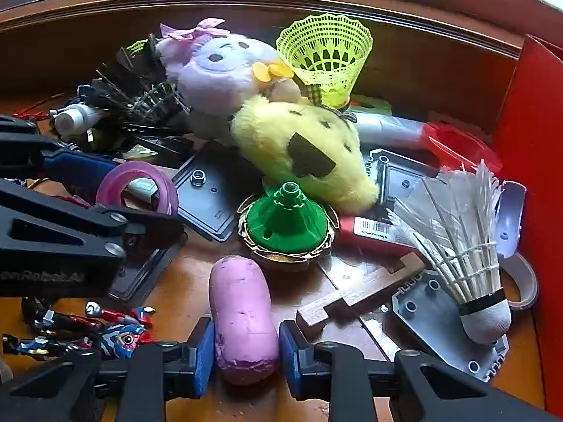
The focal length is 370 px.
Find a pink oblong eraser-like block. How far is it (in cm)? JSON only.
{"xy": [244, 316], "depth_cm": 14.9}
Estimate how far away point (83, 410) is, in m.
0.068
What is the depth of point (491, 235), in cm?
14.8
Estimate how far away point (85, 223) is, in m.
0.126
